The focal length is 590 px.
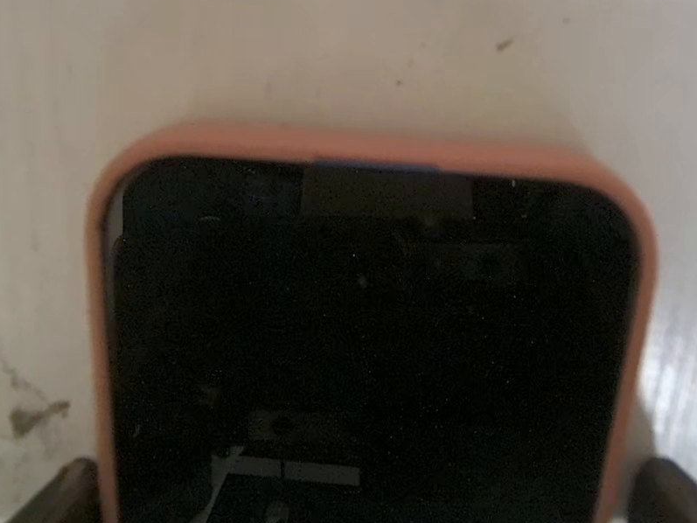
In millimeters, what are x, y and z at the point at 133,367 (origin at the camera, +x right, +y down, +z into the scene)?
(-29, 13, 85)

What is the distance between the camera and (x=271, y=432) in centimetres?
8.9

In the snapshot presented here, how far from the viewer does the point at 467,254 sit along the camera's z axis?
7.8 cm

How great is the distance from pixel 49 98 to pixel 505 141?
65 millimetres

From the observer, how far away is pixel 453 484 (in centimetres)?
9.0

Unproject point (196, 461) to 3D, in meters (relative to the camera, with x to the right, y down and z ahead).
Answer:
(-0.022, 0.026, 0.091)

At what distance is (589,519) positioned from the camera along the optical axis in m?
0.091

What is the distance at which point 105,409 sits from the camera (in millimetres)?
88

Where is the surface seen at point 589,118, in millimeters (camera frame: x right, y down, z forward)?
(34, -19, 78)

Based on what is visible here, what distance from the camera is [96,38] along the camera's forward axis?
0.257 ft

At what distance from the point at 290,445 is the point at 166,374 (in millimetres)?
20

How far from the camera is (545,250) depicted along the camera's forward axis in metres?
0.076

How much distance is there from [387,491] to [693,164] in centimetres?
6.2

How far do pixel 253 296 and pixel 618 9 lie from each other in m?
0.061

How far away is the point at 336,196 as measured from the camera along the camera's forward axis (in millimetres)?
75

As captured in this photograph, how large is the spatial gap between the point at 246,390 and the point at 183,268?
1.9 centimetres

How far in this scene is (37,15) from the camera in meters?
0.077

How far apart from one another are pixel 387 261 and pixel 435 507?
3.6cm
